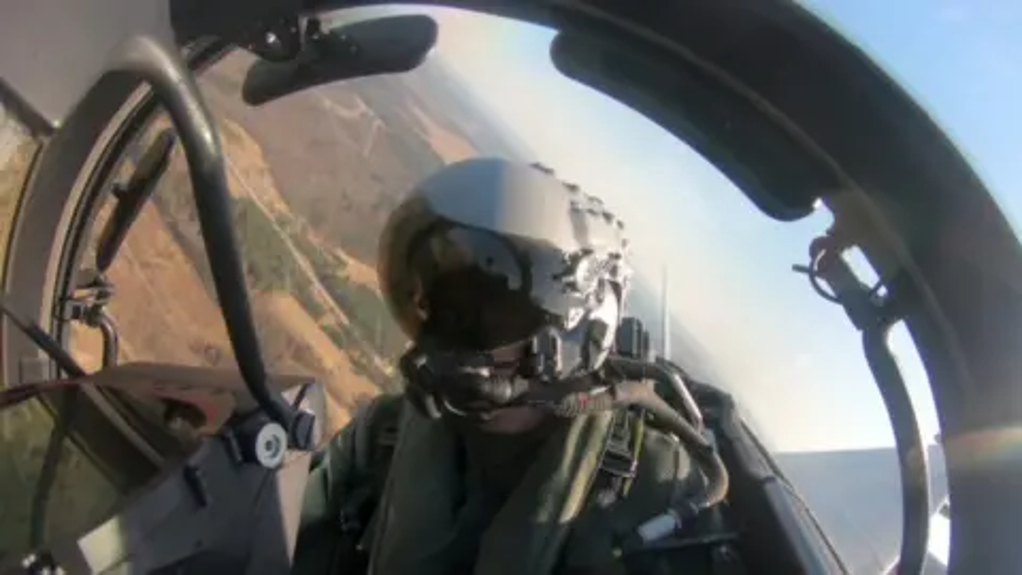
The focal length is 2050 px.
the flight helmet at (x=501, y=284) physical width	0.29 metres
distance between the helmet visor at (x=484, y=288) and the flight helmet at (x=501, y=284)	0.02 metres
the metal bracket at (x=94, y=314) length estimate	0.11 metres
